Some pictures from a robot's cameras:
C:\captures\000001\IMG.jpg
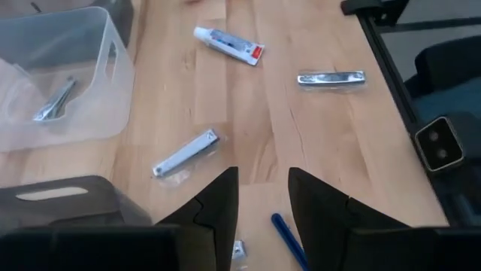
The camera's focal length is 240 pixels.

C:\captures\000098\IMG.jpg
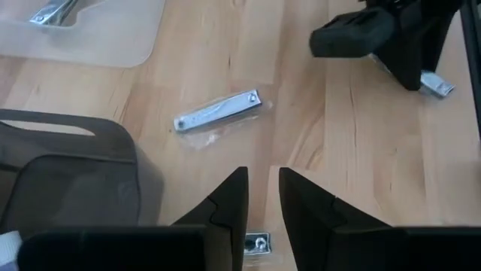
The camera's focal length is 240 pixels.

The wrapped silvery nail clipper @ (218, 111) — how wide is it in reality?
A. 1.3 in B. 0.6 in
A
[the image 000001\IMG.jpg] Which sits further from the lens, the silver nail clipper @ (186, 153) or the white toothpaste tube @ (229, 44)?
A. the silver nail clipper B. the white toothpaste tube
B
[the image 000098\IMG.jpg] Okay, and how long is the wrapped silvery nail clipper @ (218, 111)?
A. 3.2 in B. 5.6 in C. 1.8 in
A
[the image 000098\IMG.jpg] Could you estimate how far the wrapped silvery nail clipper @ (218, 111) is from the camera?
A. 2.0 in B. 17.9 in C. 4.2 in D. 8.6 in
D
